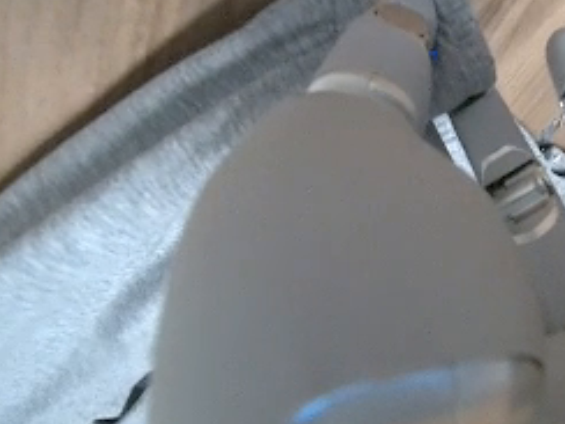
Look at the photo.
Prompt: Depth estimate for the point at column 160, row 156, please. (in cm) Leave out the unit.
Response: 15.6

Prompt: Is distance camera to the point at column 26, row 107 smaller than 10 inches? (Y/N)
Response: Y

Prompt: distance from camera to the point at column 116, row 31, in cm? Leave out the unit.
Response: 14.5

